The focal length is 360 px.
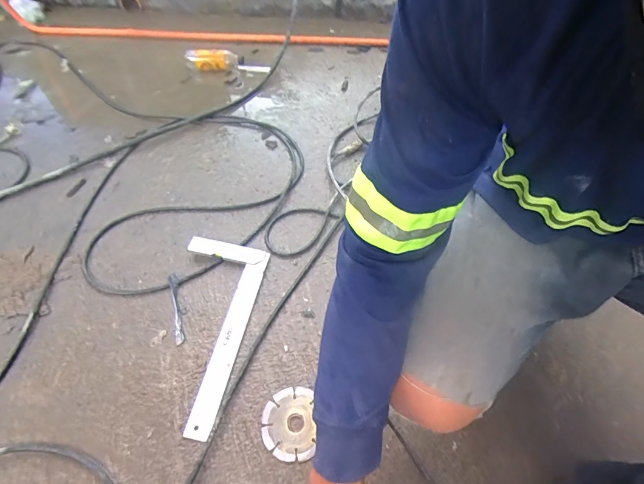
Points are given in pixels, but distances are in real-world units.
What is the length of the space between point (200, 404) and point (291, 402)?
0.491 feet

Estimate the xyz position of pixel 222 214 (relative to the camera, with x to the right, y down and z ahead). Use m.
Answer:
(-0.231, -0.063, 0.841)

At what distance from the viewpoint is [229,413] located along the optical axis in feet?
1.920

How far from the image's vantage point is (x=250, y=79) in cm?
117.3

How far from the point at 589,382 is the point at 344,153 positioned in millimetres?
699

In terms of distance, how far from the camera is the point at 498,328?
36.8 cm

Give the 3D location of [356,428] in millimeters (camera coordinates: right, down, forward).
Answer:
(33, 177, 344)

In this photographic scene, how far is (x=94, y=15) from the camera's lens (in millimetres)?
1530

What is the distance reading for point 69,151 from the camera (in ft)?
3.178

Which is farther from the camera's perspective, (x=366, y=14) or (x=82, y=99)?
(x=366, y=14)

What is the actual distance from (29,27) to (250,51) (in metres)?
0.934

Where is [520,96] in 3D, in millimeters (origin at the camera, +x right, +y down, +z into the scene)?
(124, -90, 225)

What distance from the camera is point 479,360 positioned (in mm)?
361

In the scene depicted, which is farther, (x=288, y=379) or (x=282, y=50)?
(x=282, y=50)

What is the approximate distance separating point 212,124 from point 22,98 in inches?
26.38

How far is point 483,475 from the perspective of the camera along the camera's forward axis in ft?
1.765

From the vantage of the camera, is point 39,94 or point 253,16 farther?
point 253,16

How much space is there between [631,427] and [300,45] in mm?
1341

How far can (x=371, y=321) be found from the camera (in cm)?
34.9

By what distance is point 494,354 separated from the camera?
366 millimetres

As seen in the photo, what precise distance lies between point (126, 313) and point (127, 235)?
19.2cm

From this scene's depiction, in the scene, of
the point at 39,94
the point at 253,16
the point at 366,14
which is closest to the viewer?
the point at 39,94

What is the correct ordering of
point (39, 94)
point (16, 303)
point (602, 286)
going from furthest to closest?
point (39, 94), point (16, 303), point (602, 286)
